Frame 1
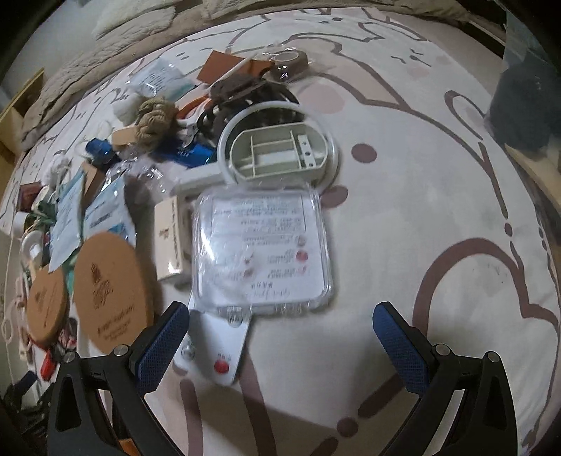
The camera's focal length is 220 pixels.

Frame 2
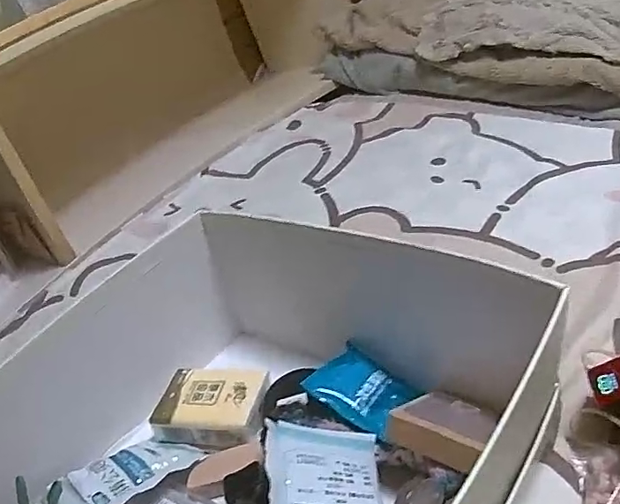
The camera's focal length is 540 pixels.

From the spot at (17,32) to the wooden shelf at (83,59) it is 34.9cm.
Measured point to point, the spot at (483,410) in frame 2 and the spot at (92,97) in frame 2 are 82.0cm apart.
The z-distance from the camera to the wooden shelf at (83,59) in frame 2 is 84.7cm.
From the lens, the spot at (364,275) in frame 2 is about 33.4cm away.
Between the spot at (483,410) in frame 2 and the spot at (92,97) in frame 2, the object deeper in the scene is the spot at (92,97) in frame 2.
